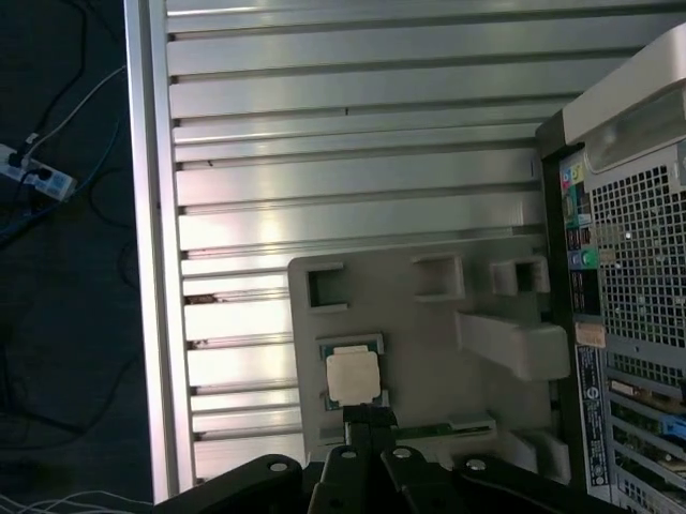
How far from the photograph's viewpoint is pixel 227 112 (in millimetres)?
376

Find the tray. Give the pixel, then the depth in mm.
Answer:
(429, 322), 368 mm

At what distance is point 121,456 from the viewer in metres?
1.164

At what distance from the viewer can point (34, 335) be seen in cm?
116.5

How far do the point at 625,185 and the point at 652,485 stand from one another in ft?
0.718

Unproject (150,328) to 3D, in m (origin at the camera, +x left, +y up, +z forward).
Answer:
(0.166, -0.057, 0.365)

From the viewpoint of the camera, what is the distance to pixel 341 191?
1.235ft

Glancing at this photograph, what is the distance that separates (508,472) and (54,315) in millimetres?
1362

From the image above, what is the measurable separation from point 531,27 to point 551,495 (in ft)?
1.361

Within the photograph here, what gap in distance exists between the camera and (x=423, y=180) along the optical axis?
37.9 centimetres

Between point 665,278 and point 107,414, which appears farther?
point 107,414

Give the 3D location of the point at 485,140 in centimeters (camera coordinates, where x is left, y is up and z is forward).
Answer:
(-12.9, 11.0, 38.2)

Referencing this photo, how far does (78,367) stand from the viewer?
1168 millimetres

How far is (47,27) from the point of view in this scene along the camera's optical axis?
120.4 centimetres

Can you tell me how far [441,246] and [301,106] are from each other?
176mm

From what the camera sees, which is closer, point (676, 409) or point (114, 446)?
point (676, 409)

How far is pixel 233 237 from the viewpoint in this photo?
37.2 cm

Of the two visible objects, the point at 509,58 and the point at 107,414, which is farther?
the point at 107,414

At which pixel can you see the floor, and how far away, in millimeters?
[64, 284], 1172 millimeters
